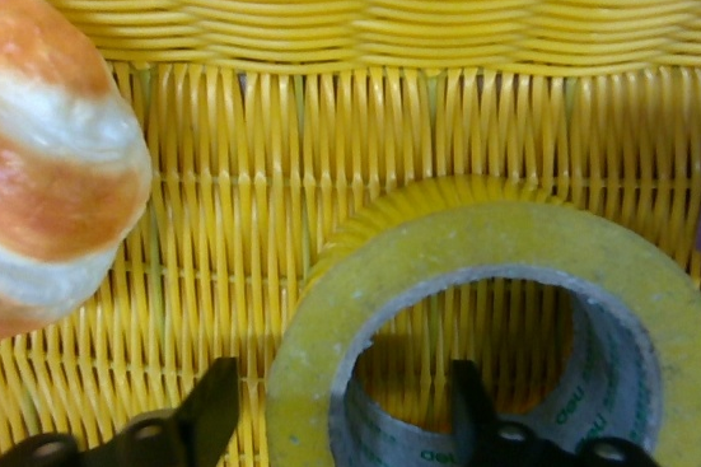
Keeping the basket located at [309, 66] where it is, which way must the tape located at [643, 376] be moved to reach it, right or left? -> Left.
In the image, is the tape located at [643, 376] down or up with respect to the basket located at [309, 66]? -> Down.
